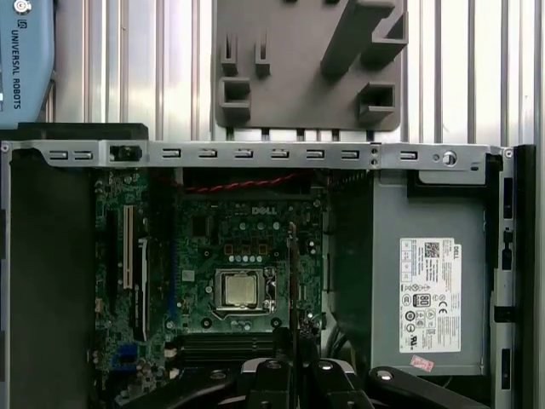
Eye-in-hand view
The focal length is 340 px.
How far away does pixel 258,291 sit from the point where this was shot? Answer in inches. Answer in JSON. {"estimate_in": 14.2}
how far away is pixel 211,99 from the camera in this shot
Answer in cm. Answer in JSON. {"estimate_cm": 37.4}
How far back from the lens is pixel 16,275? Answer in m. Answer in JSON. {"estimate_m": 0.236}
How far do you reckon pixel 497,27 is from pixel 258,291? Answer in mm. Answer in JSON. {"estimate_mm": 407}
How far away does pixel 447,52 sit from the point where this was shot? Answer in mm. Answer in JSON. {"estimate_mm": 384}
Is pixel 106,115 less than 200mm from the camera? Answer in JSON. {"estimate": false}
